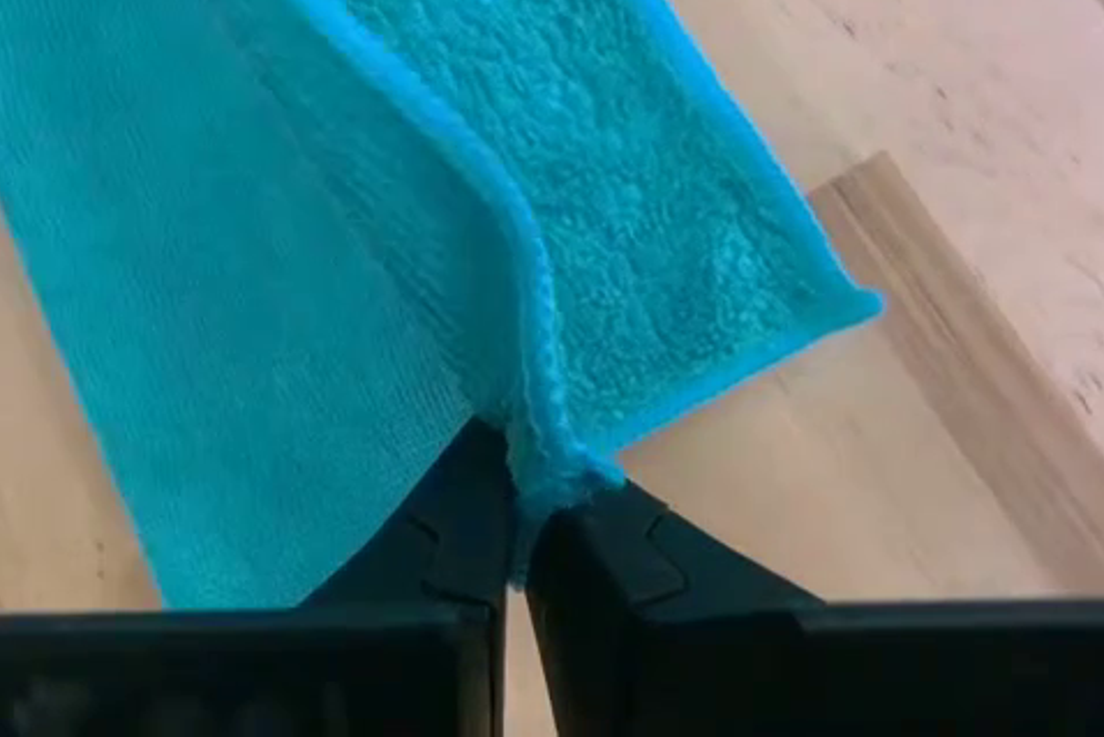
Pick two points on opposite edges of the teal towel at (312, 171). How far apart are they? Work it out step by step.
True size ≈ 15.6 cm
Opposite edges: (35, 286), (676, 21)
Apparent size = √((676 − 35)² + (286 − 21)²) = 694 px
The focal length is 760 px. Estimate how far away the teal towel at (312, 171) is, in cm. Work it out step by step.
Depth = focal length × true size ÷ apparent size = 760 × 15.6 ÷ 694 = 17.1 cm
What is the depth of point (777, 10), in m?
0.149
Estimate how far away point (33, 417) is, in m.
0.181
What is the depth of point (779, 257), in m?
0.143
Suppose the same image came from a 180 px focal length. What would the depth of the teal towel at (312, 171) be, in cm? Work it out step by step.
Depth = focal length × true size ÷ apparent size = 180 × 15.6 ÷ 694 = 4.0 cm
